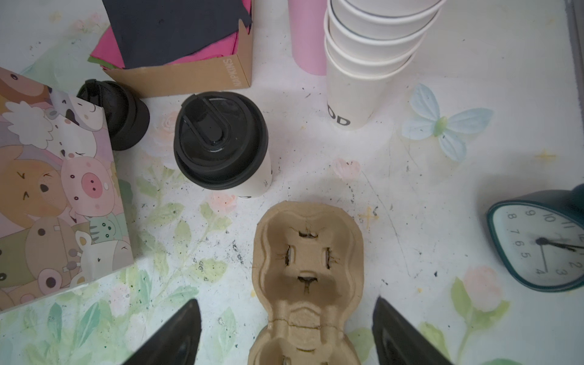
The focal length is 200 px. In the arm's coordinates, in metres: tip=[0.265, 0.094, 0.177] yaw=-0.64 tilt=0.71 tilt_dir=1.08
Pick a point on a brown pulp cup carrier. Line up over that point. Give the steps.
Brown pulp cup carrier: at (307, 270)
Where the gripper would land: (303, 270)
Error right in the picture ≈ 0.004 m
Error up in the picture ≈ 0.000 m
Picture right, in the arm's axes = (cos(yaw), sin(yaw)) = (cos(-0.64), sin(-0.64)) = (0.802, -0.597)
Picture up, in the arm's axes = (-sin(yaw), cos(yaw)) = (0.597, 0.802)
Move = error right * picture right + error up * picture up = 0.004 * (0.802, -0.597) + 0.000 * (0.597, 0.802) = (0.003, -0.002) m
New position = tip + move = (0.265, 0.094) + (0.003, -0.002) = (0.268, 0.092) m
Length of the move = sqrt(0.003^2 + (-0.002)^2) = 0.004 m
Lined up already (within 0.02 m)? 0.004 < 0.02, so yes
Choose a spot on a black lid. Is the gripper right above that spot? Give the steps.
Black lid: at (222, 130)
Where the gripper would land: (303, 270)
Error right in the picture ≈ -0.064 m
Error up in the picture ≈ 0.114 m
Picture right, in the arm's axes = (cos(yaw), sin(yaw)) = (cos(-0.64), sin(-0.64)) = (0.802, -0.597)
Picture up, in the arm's axes = (-sin(yaw), cos(yaw)) = (0.597, 0.802)
Move = error right * picture right + error up * picture up = -0.064 * (0.802, -0.597) + 0.114 * (0.597, 0.802) = (0.017, 0.130) m
New position = tip + move = (0.265, 0.094) + (0.017, 0.130) = (0.282, 0.224) m
Length of the move = sqrt(0.017^2 + 0.130^2) = 0.131 m
Lined up (within 0.02 m)? 0.131 >= 0.02, so no
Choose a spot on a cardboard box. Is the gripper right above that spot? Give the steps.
Cardboard box: at (222, 72)
Where the gripper would land: (303, 270)
Error right in the picture ≈ -0.117 m
Error up in the picture ≈ 0.252 m
Picture right, in the arm's axes = (cos(yaw), sin(yaw)) = (cos(-0.64), sin(-0.64)) = (0.802, -0.597)
Picture up, in the arm's axes = (-sin(yaw), cos(yaw)) = (0.597, 0.802)
Move = error right * picture right + error up * picture up = -0.117 * (0.802, -0.597) + 0.252 * (0.597, 0.802) = (0.057, 0.272) m
New position = tip + move = (0.265, 0.094) + (0.057, 0.272) = (0.322, 0.366) m
Length of the move = sqrt(0.057^2 + 0.272^2) = 0.278 m
Lined up (within 0.02 m)? 0.278 >= 0.02, so no
